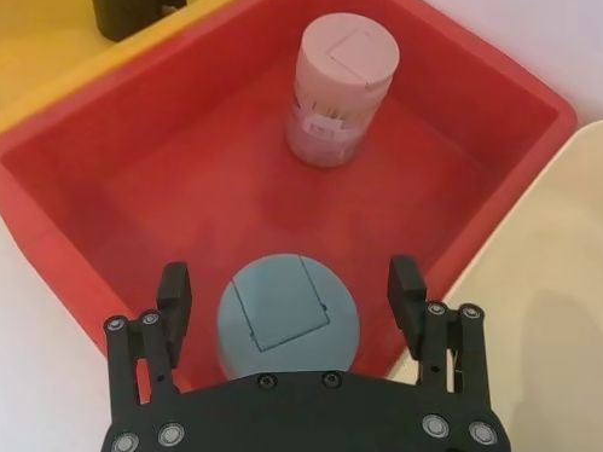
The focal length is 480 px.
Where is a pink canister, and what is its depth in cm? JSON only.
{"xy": [341, 87], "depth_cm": 22.6}
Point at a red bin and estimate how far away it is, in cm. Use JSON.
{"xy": [99, 142], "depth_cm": 24.1}
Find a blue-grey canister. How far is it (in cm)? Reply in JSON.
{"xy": [280, 317], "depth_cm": 16.3}
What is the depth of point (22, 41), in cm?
32.0
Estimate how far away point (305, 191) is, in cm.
28.2
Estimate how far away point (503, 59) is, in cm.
26.5
